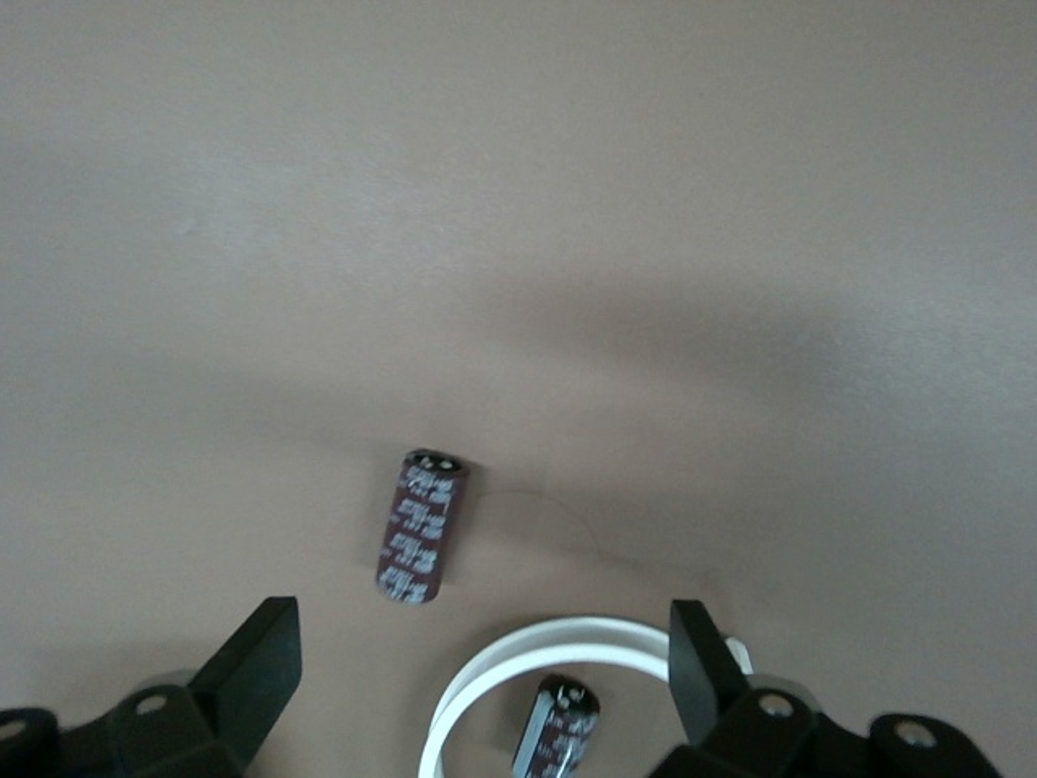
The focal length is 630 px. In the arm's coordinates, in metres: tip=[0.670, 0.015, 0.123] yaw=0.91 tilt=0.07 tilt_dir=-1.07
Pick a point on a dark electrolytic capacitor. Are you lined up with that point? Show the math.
Dark electrolytic capacitor: pixel (563, 717)
Where the gripper would land: (509, 488)
Gap right in the image ≈ 0.023 m
Gap up in the image ≈ -0.101 m
Image right, in the arm's axes = (cos(yaw), sin(yaw)) = (cos(0.91), sin(0.91)) = (0.614, 0.790)
Image up, in the arm's axes = (-sin(yaw), cos(yaw)) = (-0.790, 0.614)
Move = gap right * image right + gap up * image up = 0.023 * (0.614, 0.790) + (-0.101) * (-0.790, 0.614) = (0.094, -0.044) m
Goal = tip + move = (0.670, 0.015) + (0.094, -0.044) = (0.764, -0.029) m
Distance to move = sqrt(0.094^2 + (-0.044)^2) = 0.104 m
Lined up (within 0.02 m)? 0.104 >= 0.02, so no
